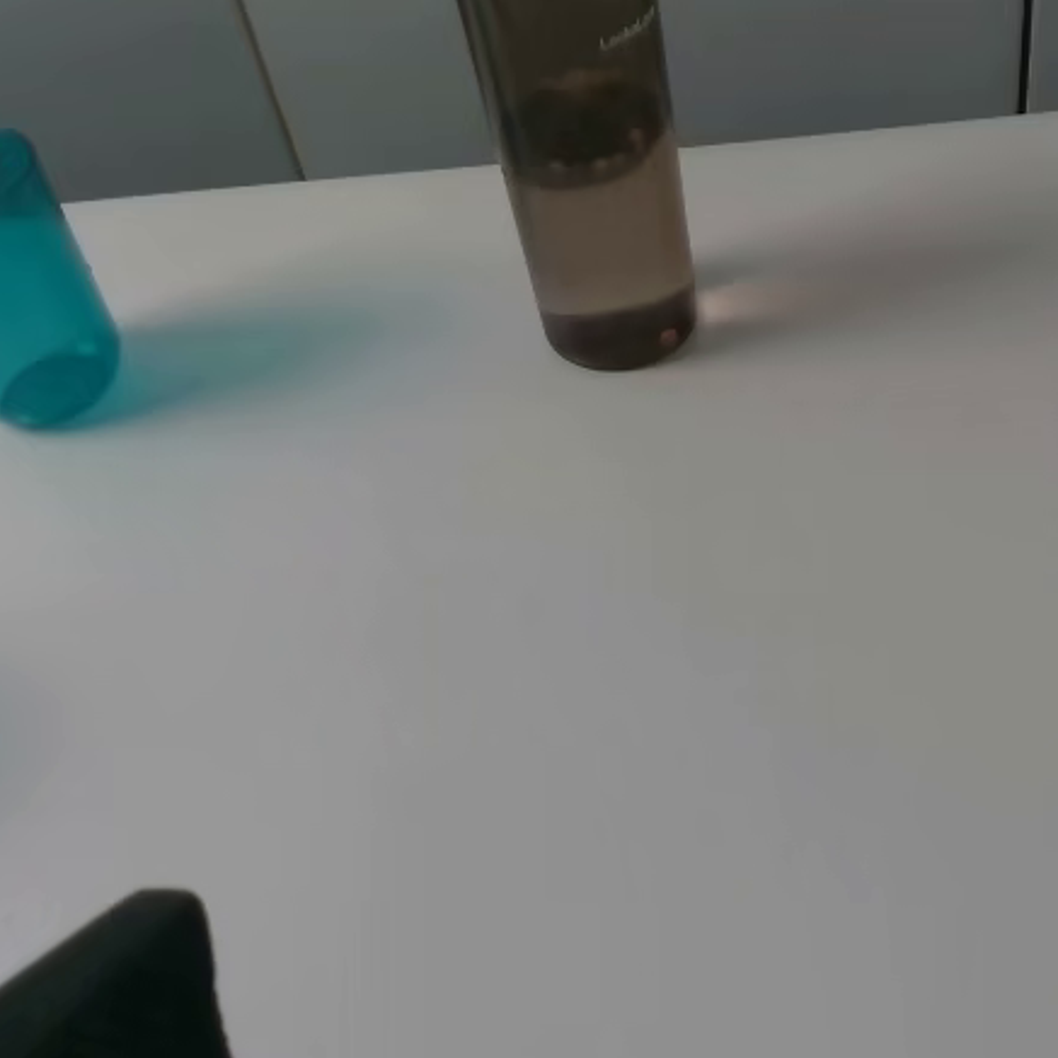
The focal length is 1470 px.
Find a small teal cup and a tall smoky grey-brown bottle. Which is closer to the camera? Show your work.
Small teal cup: at (37, 330), depth ~ 48.7 cm
Tall smoky grey-brown bottle: at (565, 44), depth ~ 41.2 cm
Depths: 41.2 < 48.7
Closer to the camera: tall smoky grey-brown bottle
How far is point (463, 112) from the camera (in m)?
0.71
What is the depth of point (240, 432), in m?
0.49
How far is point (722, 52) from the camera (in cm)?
68.7
